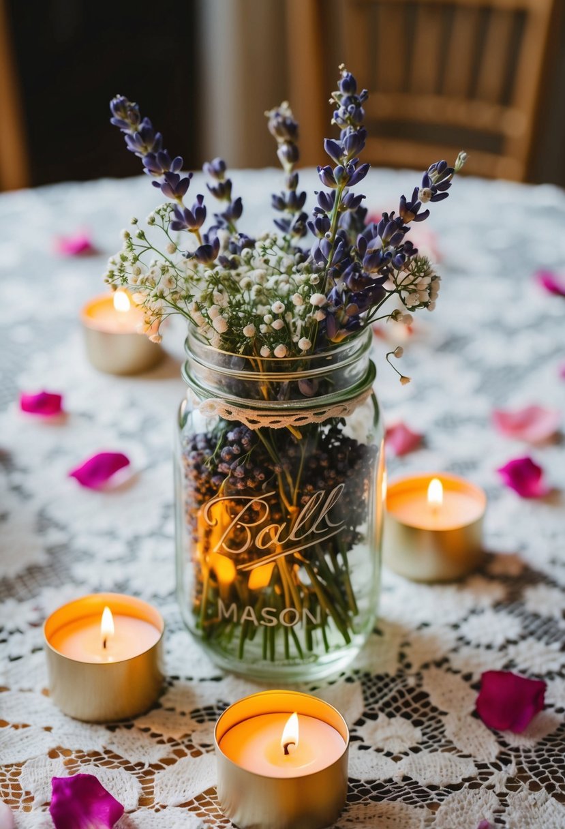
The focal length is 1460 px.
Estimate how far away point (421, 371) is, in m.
0.871
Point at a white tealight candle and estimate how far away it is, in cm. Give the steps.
Location: (271, 745)
Opposite edges: (219, 744), (344, 747)
Size in pixels = √((344 - 219)² + (747 - 744)²) = 125 px
Actual size ≈ 4.8 cm
Depth = focal length · actual size / size in pixels = 1460 · 4.8 / 125 = 56.1 cm
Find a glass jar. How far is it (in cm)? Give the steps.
Location: (280, 507)
Opposite edges: (280, 360), (280, 679)
Size in pixels = 679 - 360 = 319 px
Actual size ≈ 13.1 cm
Depth = focal length · actual size / size in pixels = 1460 · 13.1 / 319 = 60.0 cm
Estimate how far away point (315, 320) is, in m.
0.565
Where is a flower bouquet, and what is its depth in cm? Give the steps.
Location: (279, 390)
Opposite edges: (279, 108), (283, 675)
Size in pixels = √((283 - 279)² + (675 - 108)²) = 567 px
Actual size ≈ 23.0 cm
Depth = focal length · actual size / size in pixels = 1460 · 23.0 / 567 = 59.2 cm
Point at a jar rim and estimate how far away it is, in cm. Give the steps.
Location: (279, 360)
Opposite edges: (185, 349), (369, 345)
Size in pixels = √((369 - 185)² + (349 - 345)²) = 184 px
Actual size ≈ 7.3 cm
Depth = focal length · actual size / size in pixels = 1460 · 7.3 / 184 = 57.9 cm
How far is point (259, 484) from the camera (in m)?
0.590
